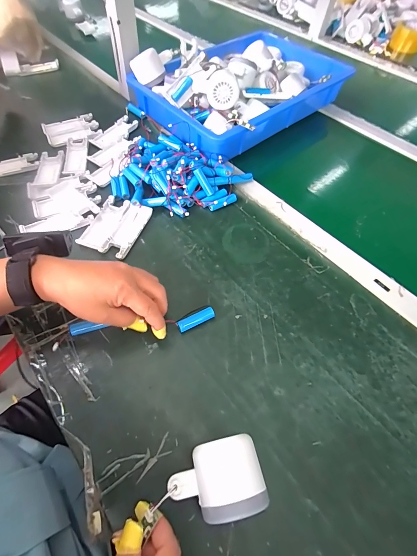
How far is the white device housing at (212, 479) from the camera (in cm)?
25.9
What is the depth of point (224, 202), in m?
0.478
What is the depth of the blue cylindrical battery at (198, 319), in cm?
36.8
